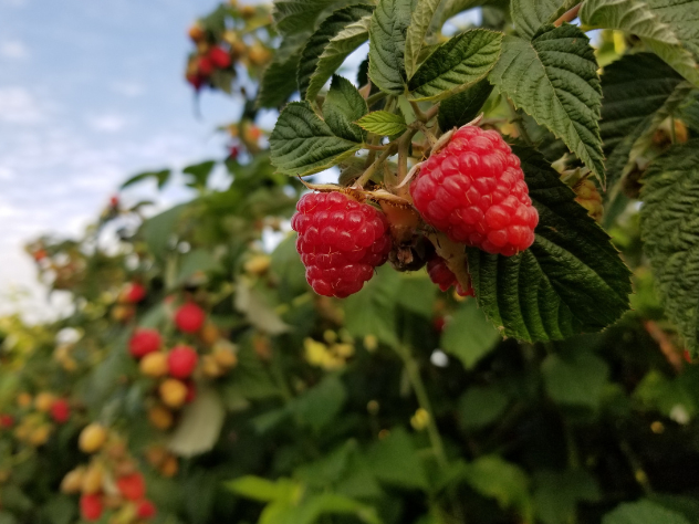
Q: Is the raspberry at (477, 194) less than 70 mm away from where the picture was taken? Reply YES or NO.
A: NO
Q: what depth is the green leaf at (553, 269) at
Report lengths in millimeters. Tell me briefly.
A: The distance from the camera to the green leaf at (553, 269) is 119 mm.
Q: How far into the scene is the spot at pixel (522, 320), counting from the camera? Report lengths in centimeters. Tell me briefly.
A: The distance between the lens and the spot at pixel (522, 320) is 11.8 cm.
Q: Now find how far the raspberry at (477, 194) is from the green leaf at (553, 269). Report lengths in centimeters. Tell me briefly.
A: The distance separating the green leaf at (553, 269) and the raspberry at (477, 194) is roughly 2.2 cm.
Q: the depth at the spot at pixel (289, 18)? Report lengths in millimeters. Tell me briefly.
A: The z-distance from the camera to the spot at pixel (289, 18) is 155 mm.
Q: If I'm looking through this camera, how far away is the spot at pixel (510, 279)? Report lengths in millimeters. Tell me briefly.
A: Seen from the camera, the spot at pixel (510, 279) lies at a depth of 119 mm.
